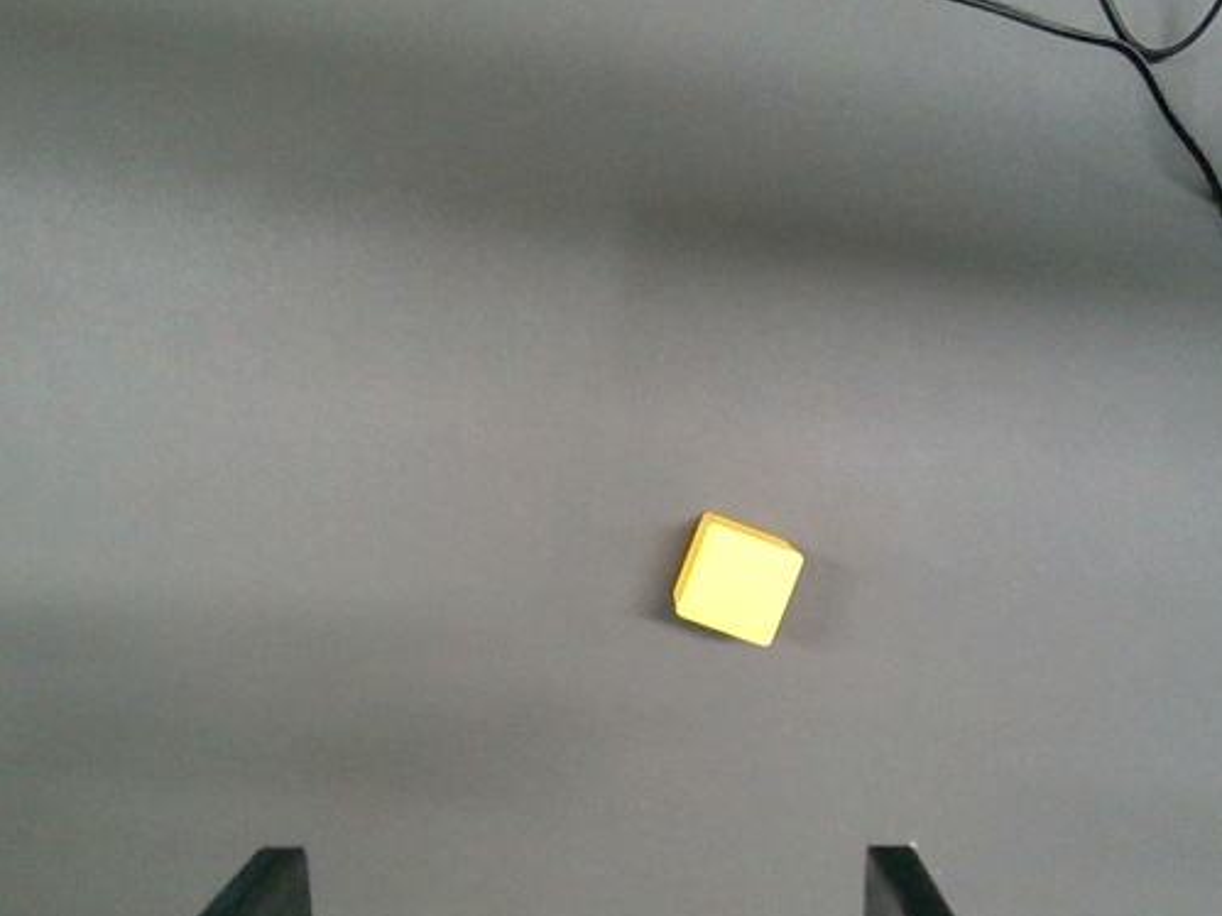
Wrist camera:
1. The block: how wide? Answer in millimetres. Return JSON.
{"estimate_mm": 57}
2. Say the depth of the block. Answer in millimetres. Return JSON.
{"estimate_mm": 466}
